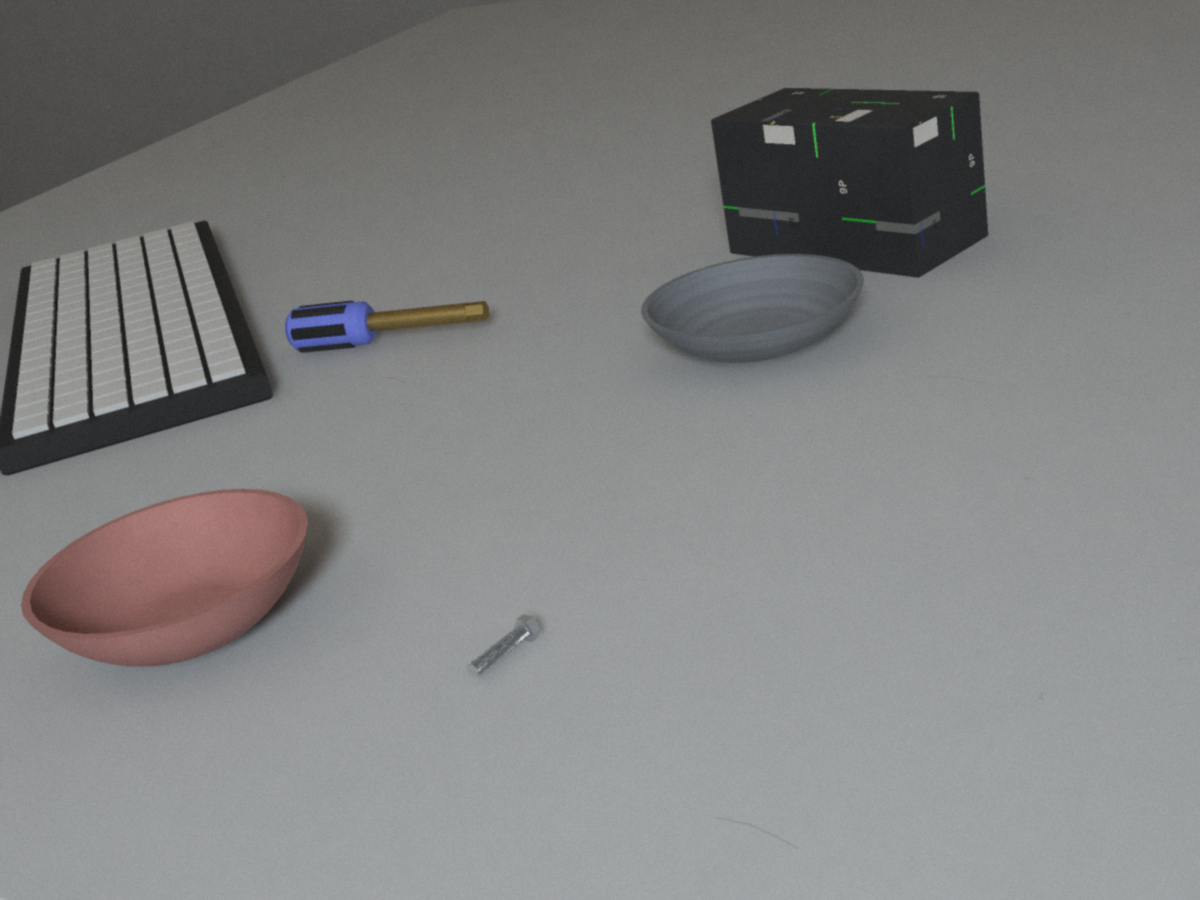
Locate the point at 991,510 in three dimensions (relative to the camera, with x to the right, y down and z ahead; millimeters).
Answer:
(132, 20, 479)

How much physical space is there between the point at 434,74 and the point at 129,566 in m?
1.03

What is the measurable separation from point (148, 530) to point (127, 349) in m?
0.26

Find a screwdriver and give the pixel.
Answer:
[366,323]

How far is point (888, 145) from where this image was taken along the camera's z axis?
0.67 metres

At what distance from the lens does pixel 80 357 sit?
757 millimetres

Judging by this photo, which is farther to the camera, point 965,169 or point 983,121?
point 983,121

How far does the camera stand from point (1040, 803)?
34.9cm

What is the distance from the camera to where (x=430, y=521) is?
21.53 inches

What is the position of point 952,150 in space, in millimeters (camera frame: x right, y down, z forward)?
(170, -145, 684)

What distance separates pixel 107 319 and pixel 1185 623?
622 mm

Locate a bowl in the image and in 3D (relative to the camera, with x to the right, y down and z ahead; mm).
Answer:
(169, 577), at (-161, 48, 529)

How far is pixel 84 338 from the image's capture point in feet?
2.58

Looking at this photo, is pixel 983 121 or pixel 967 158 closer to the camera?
pixel 967 158

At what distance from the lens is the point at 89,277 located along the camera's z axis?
0.91m

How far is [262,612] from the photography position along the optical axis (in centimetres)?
48.0

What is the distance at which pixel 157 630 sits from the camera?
45.0 cm

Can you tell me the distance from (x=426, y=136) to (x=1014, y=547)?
83.9 cm

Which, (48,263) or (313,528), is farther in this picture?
(48,263)
